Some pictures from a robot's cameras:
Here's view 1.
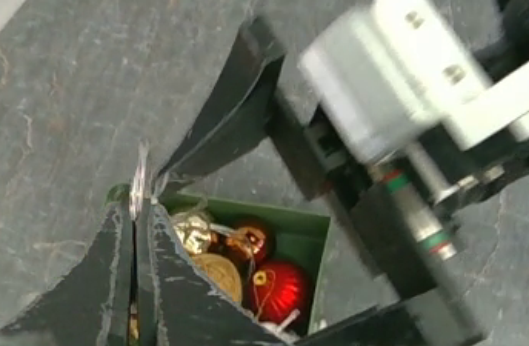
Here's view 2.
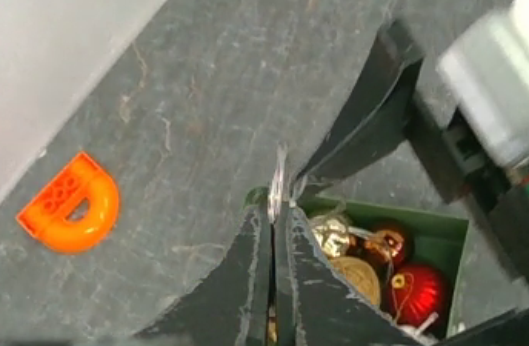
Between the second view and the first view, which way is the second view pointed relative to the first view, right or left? Left
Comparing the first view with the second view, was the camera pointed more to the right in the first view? Yes
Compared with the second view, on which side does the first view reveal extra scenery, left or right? Right
